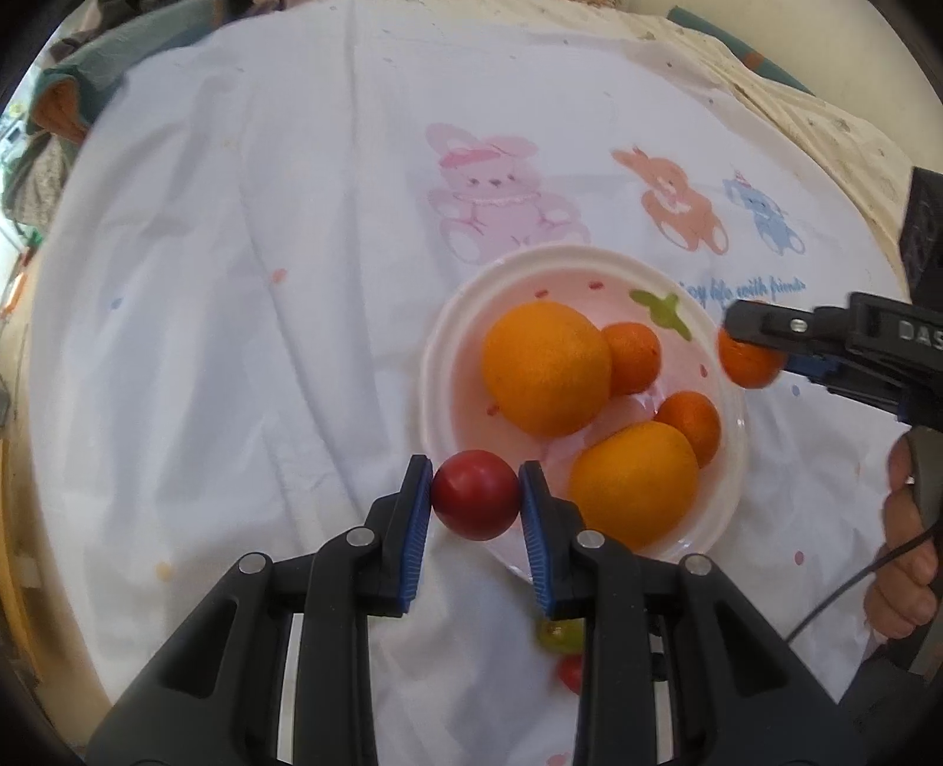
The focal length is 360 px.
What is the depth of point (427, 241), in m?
0.21
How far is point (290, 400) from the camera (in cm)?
15.9
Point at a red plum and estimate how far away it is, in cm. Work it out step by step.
Position in the image: (476, 494)
Opposite edges: (441, 464), (511, 525)
Size in pixels = √((511 − 441)² + (525 − 464)²) = 93 px
Actual size ≈ 2.9 cm
Distance from the camera = focal length × actual size ÷ size in pixels = 360 × 2.9 ÷ 93 = 11.2 cm
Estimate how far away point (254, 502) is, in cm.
13.6
